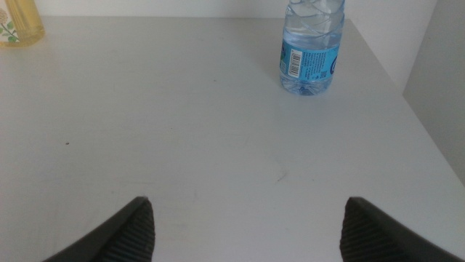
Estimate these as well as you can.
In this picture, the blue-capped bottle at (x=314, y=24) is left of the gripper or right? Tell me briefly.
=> With the gripper as reference, the blue-capped bottle at (x=314, y=24) sits to the right.
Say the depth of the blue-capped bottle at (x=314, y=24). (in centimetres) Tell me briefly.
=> The depth of the blue-capped bottle at (x=314, y=24) is 34.4 cm.
